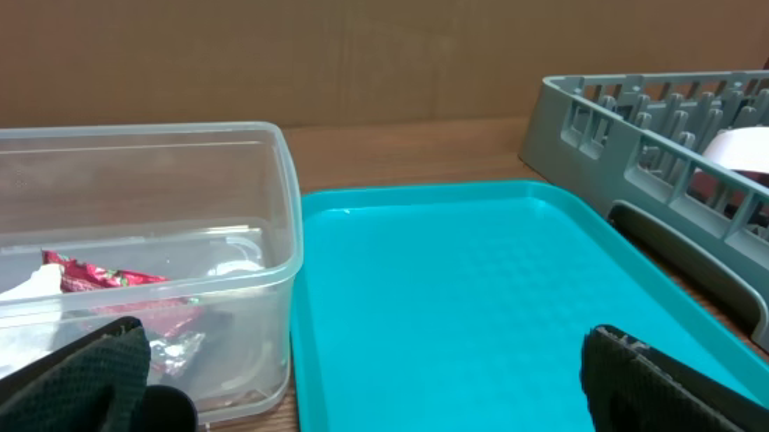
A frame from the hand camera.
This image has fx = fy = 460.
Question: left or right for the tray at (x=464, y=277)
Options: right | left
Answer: right

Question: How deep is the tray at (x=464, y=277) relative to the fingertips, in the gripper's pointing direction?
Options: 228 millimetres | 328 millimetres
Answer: 228 millimetres

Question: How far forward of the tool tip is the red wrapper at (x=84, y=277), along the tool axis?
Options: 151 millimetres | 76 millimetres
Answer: 151 millimetres

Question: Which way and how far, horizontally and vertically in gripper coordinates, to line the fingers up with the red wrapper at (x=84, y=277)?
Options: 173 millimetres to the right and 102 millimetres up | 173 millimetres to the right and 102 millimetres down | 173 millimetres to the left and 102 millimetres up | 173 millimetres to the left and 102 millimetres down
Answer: 173 millimetres to the left and 102 millimetres down

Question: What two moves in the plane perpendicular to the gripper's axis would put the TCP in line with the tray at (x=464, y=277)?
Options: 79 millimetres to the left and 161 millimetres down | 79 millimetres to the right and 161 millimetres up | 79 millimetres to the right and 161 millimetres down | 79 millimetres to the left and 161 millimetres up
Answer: 79 millimetres to the right and 161 millimetres down

